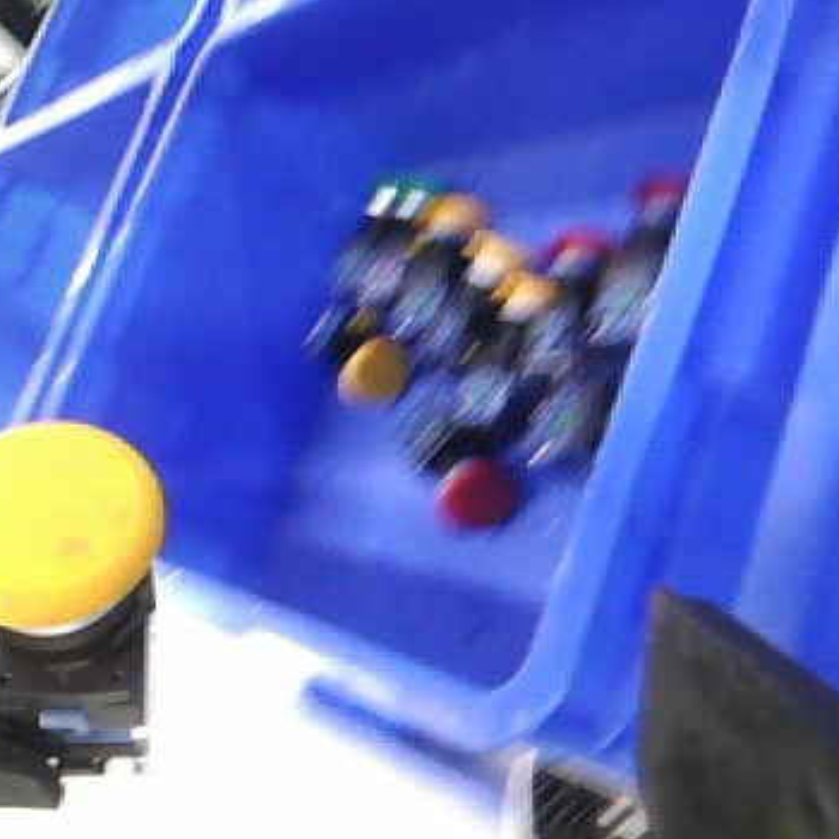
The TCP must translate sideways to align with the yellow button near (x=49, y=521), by 39 mm left.
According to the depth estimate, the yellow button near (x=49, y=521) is 188 mm from the camera.
